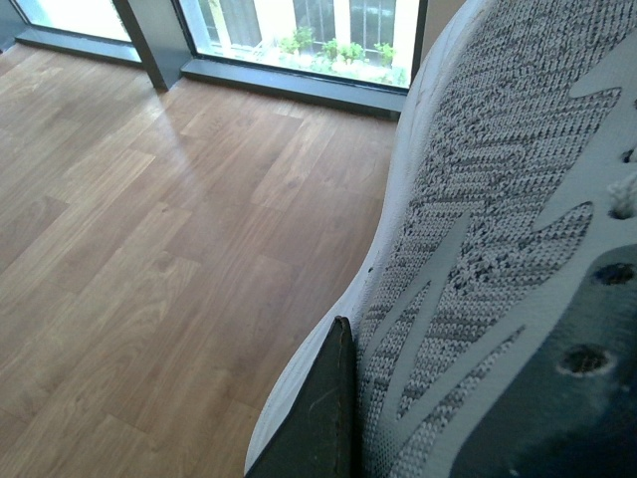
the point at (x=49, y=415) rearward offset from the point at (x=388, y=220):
0.546 m
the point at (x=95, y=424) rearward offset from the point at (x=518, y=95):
0.556 m
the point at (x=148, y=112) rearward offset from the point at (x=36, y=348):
0.434 m
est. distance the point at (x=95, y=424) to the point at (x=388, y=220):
0.726 m
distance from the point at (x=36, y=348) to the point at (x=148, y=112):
0.738 m
